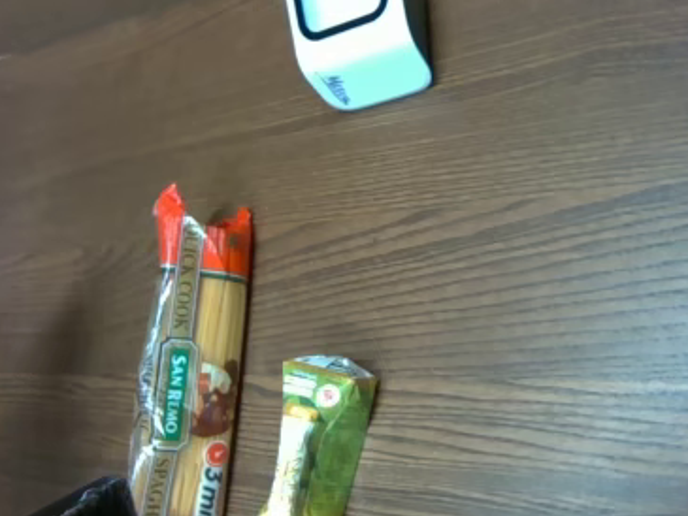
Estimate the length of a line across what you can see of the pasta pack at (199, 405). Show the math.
True span ~ 6.8 cm
Edges: (137, 400), (235, 409)
Apparent span = sqrt((235 - 137)**2 + (409 - 400)**2) = 98 px
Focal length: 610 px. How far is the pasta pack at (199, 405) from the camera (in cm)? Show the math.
Distance from the camera = focal length * true span / apparent span = 610 * 6.8 / 98 = 42.3 cm
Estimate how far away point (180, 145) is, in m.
0.56
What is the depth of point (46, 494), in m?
0.54
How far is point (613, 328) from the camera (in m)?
0.37
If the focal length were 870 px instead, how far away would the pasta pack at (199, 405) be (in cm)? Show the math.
Distance from the camera = focal length * true span / apparent span = 870 * 6.8 / 98 = 60.4 cm
